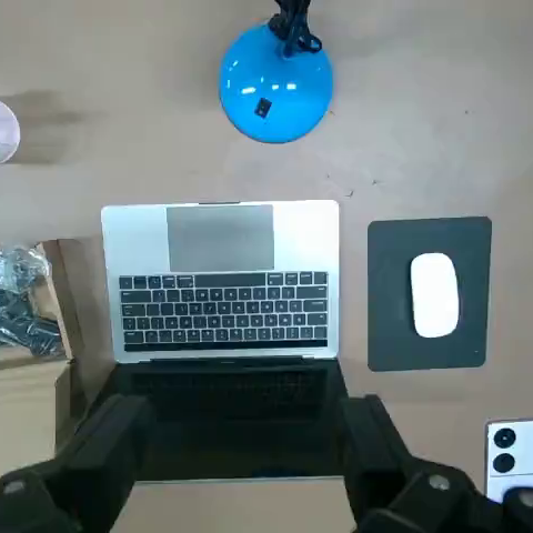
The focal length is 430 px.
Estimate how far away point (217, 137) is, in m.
0.539
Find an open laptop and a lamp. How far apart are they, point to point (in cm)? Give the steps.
Open laptop: pixel (221, 289), depth ≈ 56.8 cm
Lamp: pixel (275, 78), depth ≈ 52.1 cm
Difference across the image ≈ 26.9 cm
Depth difference = 56.8 − 52.1 = 4.7 cm
Distance = √(difference across the image² + depth difference²) = √(26.9² + 4.7²) = 27.3 cm
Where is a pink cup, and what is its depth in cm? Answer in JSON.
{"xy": [2, 137], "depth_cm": 50.4}
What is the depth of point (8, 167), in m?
0.544
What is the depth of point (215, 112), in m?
0.534
